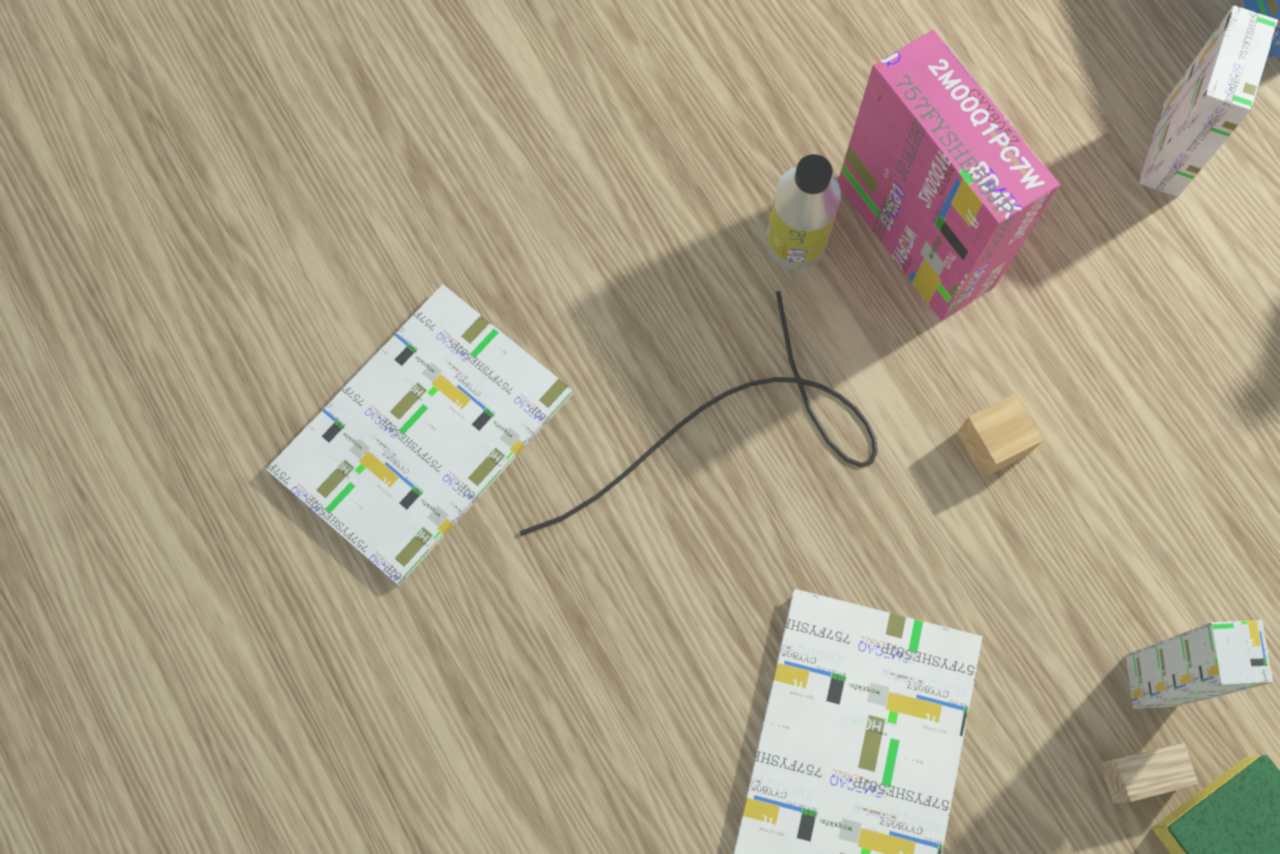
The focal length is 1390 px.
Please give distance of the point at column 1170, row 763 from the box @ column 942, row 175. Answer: 49.7 centimeters
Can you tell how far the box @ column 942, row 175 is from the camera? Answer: 108.7 centimeters
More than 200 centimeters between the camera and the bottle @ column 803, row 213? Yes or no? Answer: No
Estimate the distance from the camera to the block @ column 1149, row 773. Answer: 109.6 centimeters
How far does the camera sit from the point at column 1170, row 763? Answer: 109.8 centimeters
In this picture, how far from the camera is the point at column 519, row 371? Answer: 122.0 centimeters
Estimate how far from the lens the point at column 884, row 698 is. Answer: 113.8 centimeters
